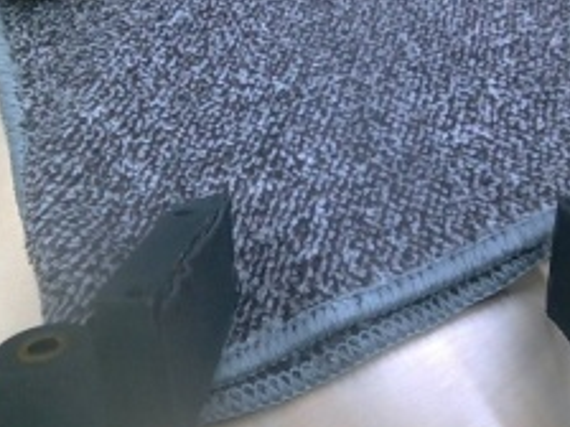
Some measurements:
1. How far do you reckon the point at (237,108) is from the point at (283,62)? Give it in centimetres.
1.8 cm
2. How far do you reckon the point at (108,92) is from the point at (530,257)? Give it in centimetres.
9.3 cm
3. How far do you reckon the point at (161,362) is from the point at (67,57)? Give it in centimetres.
9.2 cm
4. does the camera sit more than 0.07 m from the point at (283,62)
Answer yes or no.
Yes
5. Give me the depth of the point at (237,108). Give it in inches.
4.6 in
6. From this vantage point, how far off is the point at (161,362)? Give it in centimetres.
6.7 cm
